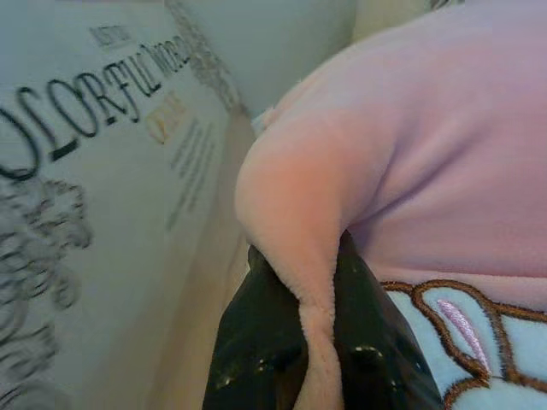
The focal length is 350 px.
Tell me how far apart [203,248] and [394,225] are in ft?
1.141

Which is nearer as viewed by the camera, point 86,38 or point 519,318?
point 519,318

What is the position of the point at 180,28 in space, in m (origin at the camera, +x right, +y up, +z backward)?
(-0.197, 0.374, -0.725)

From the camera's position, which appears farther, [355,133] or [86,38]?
[86,38]

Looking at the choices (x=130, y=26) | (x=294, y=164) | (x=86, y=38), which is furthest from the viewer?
(x=130, y=26)

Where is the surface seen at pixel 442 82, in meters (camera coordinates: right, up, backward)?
(0.050, 0.037, -0.103)

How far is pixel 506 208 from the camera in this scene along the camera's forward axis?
3.68 inches

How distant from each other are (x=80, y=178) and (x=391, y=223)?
0.253 metres

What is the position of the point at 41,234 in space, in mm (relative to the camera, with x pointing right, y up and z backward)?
(-147, -18, -217)

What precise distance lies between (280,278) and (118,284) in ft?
0.771

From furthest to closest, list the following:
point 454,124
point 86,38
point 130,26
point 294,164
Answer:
point 130,26 > point 86,38 > point 454,124 > point 294,164

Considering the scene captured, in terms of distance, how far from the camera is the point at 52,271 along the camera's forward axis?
214 millimetres

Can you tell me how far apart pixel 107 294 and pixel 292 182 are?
0.740 feet

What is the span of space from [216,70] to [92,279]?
0.704 meters

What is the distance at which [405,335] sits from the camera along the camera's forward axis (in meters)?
0.060

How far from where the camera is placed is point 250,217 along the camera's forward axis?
0.231 ft

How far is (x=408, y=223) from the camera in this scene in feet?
0.321

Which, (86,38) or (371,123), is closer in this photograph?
(371,123)

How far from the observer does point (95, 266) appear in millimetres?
248

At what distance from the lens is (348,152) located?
8.1 centimetres

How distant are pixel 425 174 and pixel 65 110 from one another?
29.7cm

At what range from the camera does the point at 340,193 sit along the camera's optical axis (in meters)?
0.075

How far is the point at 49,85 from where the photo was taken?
0.284 meters
